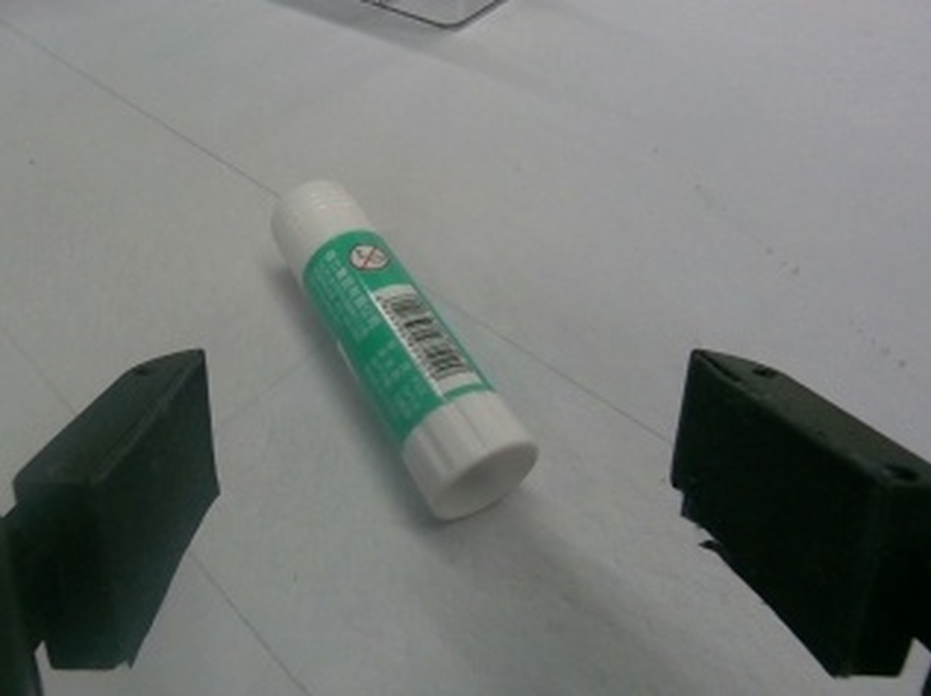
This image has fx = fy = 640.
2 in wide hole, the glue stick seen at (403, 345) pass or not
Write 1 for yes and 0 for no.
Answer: 1
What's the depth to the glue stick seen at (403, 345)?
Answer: Roughly 5.5 in from the viewpoint.
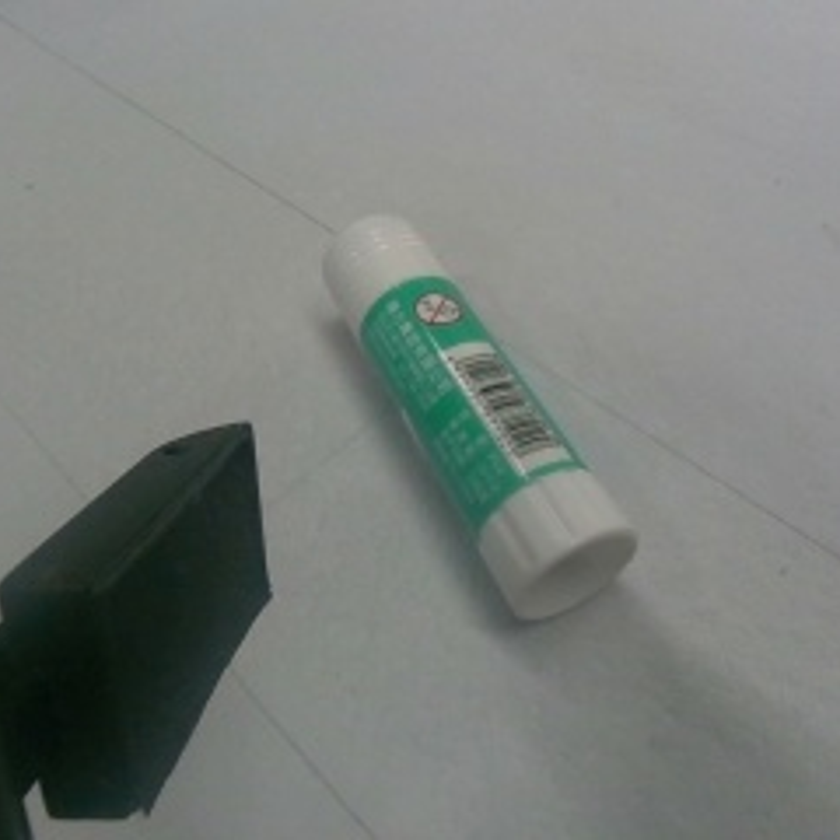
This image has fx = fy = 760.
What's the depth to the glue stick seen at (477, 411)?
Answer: Roughly 5.5 in from the viewpoint.
